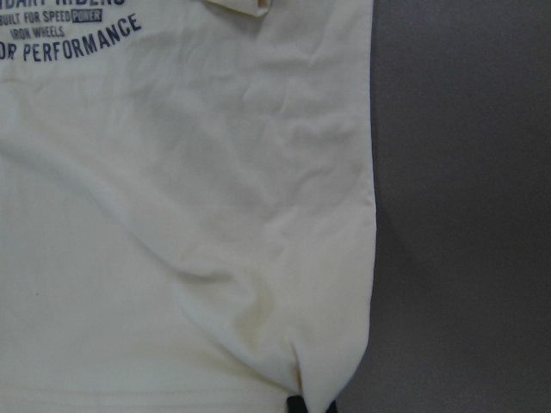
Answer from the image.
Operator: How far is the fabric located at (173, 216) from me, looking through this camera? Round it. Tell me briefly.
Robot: Roughly 9 inches from the viewpoint.
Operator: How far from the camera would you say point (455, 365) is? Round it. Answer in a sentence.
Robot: That's 8 inches.
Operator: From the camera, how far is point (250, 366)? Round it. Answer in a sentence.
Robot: It's 9 inches away.
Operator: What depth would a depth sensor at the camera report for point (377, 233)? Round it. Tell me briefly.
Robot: Roughly 8 inches from the viewpoint.
